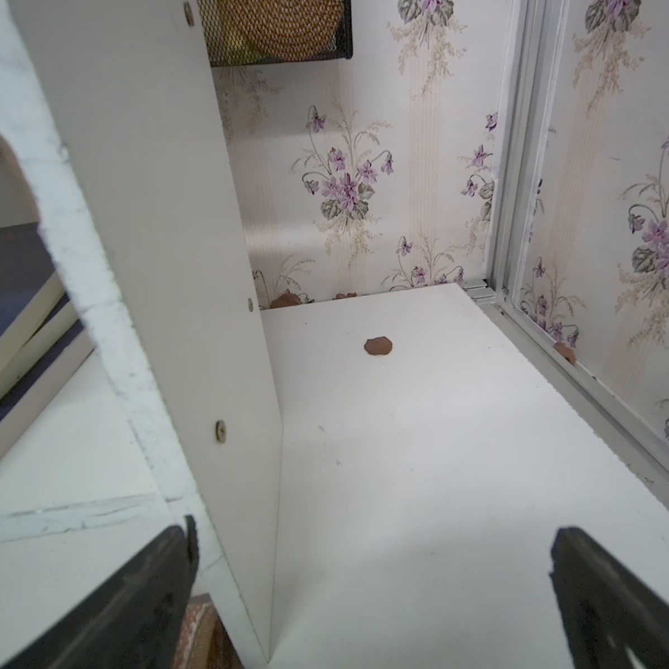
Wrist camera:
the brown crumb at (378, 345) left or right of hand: right
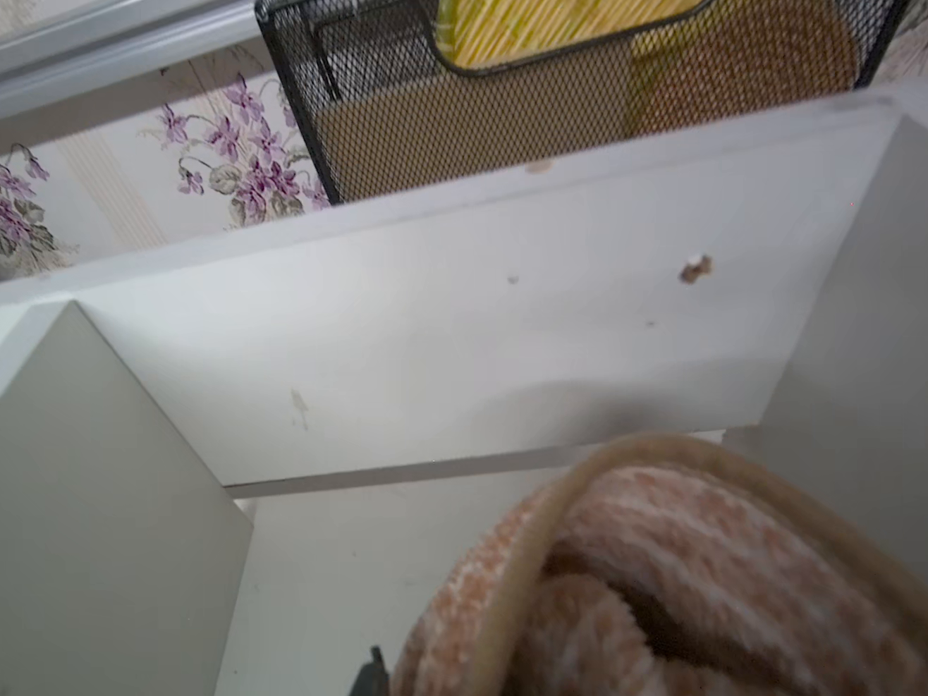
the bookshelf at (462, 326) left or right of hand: right
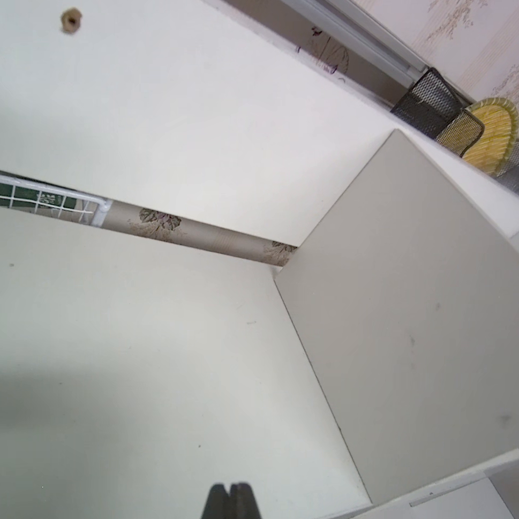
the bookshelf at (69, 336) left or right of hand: left
